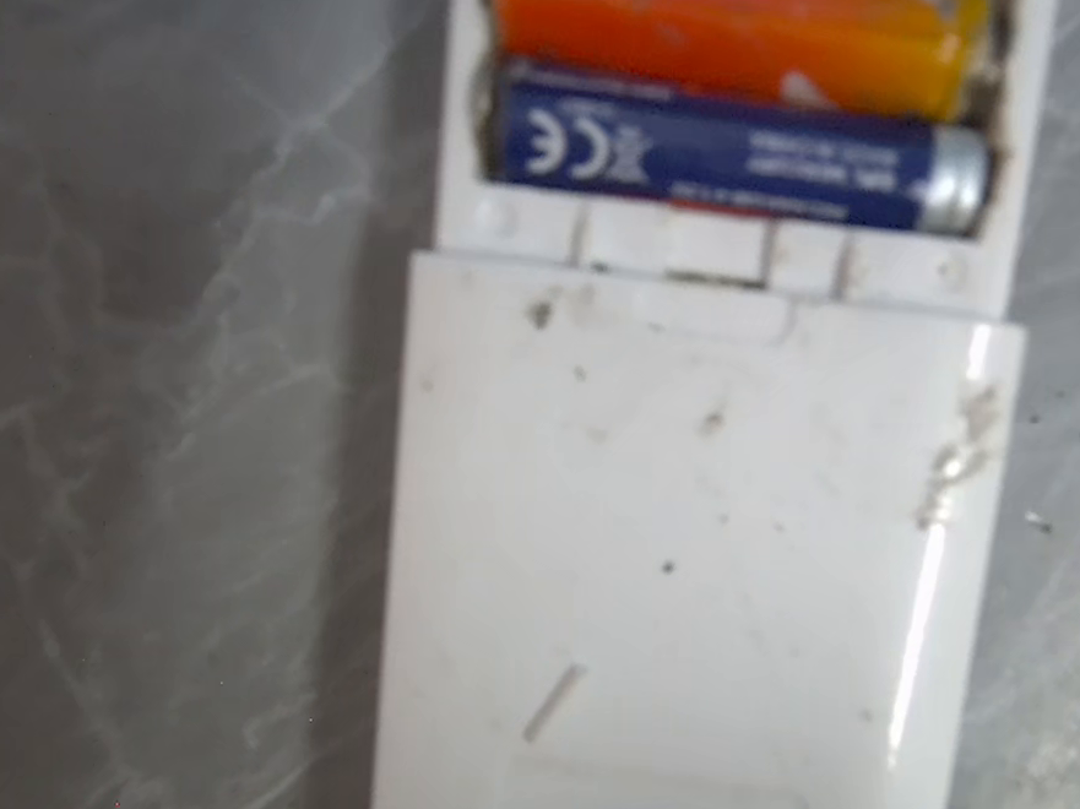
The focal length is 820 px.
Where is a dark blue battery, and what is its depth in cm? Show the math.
Location: (598, 135)
Edge pixels: (494, 119), (984, 190)
Apparent span = √((984 - 494)² + (190 - 119)²) = 495 px
Actual span ≈ 4.3 cm
Distance = focal length · actual span / apparent span = 820 · 4.3 / 495 = 7.1 cm
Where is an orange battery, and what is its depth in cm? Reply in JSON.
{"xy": [770, 27], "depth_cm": 7.2}
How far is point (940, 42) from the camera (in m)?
0.071
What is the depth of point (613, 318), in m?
0.071
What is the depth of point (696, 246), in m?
0.071
